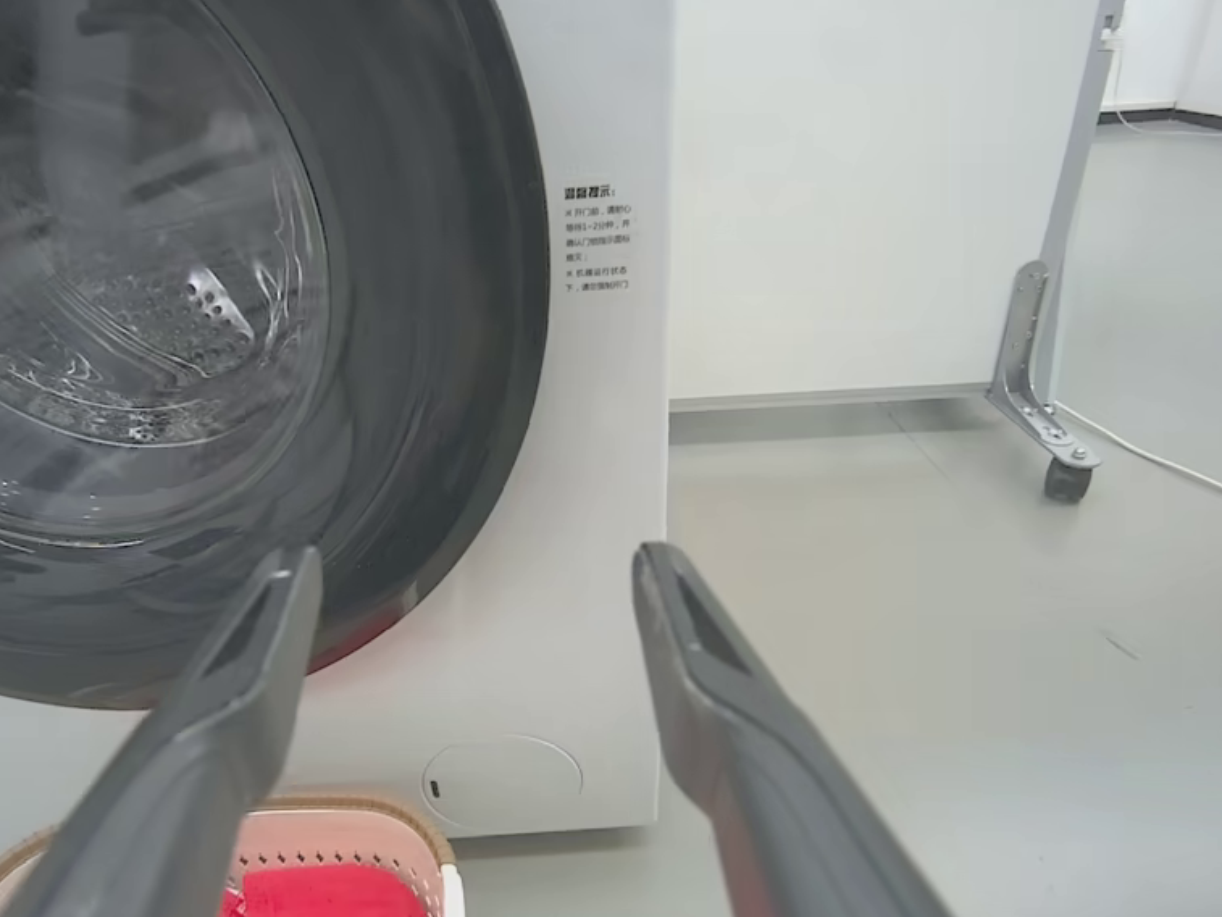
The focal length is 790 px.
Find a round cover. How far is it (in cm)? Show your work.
Position in the image: (502, 782)
Endpoints: (423, 790), (582, 779)
Apparent size = √((582 − 423)² + (790 − 779)²) = 159 px
Physical size ≈ 11.7 cm
Depth = focal length × physical size ÷ apparent size = 790 × 11.7 ÷ 159 = 58.1 cm
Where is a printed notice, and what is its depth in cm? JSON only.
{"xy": [594, 236], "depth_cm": 36.8}
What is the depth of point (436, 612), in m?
0.48
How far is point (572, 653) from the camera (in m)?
0.51
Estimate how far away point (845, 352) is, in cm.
100.9
